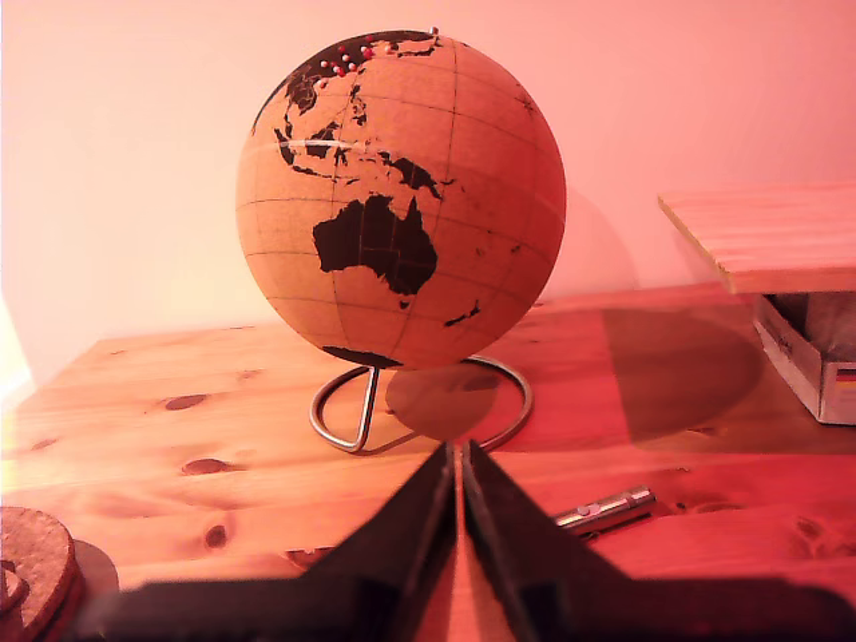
Estimate the distance from the camera to the globe. -> 0.368 m
Looking at the globe, how wide is it? -> 0.225 m
How far from the camera would you say the rod is? -> 0.377 m
